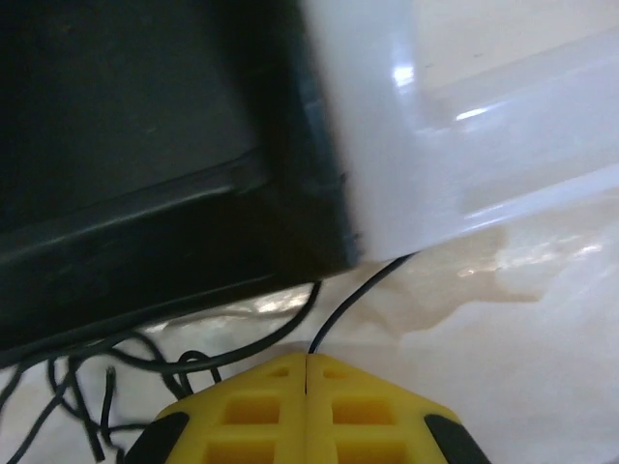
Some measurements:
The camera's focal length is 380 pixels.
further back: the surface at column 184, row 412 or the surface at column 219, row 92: The surface at column 219, row 92
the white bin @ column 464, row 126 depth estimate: 0.05 m
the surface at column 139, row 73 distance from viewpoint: 0.11 m
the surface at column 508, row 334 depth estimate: 0.09 m
